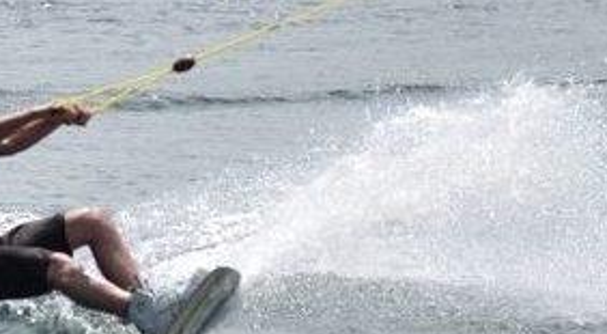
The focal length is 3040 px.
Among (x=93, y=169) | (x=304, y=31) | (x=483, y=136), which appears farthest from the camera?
(x=304, y=31)

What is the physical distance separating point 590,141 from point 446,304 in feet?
30.6

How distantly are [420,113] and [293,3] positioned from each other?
25.7 meters

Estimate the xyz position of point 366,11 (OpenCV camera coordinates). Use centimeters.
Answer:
(85, -207, 4049)

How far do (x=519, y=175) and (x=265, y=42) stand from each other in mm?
15439

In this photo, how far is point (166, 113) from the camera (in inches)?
1087

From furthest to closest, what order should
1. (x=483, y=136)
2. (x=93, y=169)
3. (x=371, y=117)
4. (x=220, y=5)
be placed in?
(x=220, y=5) > (x=371, y=117) > (x=93, y=169) > (x=483, y=136)

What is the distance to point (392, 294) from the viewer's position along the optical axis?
17.2m

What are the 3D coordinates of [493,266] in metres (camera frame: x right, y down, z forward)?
(1.13, 0.59, 18.04)

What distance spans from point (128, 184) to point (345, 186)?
12.4ft

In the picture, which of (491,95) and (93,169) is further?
(491,95)

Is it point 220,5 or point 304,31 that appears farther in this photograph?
point 220,5

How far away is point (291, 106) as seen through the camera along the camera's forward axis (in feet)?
93.4

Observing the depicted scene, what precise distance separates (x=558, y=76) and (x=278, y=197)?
12.7 m

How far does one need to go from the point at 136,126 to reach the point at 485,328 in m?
10.4

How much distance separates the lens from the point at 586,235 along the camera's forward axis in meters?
18.9

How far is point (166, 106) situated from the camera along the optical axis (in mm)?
28072

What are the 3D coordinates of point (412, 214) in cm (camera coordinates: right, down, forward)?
(68, 30, 1904)

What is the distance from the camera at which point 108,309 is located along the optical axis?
1498cm

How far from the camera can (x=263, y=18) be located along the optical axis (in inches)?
1653

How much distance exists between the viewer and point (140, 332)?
50.0ft

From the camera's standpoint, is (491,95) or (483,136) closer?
(483,136)

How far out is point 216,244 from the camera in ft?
59.7
